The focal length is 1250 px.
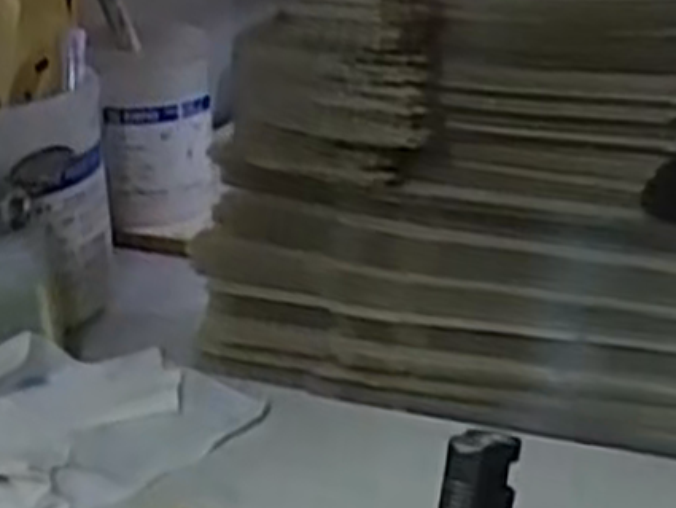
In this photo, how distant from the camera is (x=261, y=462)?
572mm

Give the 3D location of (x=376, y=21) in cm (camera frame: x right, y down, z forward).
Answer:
(1.6, -9.6, 52.4)

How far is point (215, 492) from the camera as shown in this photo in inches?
21.86

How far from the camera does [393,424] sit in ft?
1.981

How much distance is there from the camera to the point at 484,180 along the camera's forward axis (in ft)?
1.841

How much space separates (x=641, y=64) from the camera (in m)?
0.500

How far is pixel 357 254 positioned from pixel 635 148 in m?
0.141

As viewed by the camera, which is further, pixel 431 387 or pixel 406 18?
pixel 431 387

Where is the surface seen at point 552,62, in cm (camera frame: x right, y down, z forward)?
(8.7, -7.7, 51.8)

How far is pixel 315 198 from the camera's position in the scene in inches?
23.93

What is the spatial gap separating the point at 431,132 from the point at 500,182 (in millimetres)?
38

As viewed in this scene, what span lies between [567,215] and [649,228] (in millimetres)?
36

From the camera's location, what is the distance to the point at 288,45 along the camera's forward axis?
54.9 cm

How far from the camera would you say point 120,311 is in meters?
0.716

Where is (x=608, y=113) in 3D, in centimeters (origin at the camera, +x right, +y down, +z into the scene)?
(11.0, -5.7, 51.9)

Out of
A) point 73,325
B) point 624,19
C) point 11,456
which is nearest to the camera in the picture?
point 624,19

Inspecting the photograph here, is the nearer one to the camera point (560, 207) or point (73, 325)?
point (560, 207)

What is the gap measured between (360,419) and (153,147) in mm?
286

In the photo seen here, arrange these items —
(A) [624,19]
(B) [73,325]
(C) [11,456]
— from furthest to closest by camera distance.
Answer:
(B) [73,325], (C) [11,456], (A) [624,19]

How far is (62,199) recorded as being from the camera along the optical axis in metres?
0.657

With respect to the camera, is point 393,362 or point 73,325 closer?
point 393,362

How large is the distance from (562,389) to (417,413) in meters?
0.072

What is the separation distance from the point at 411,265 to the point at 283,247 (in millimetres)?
66
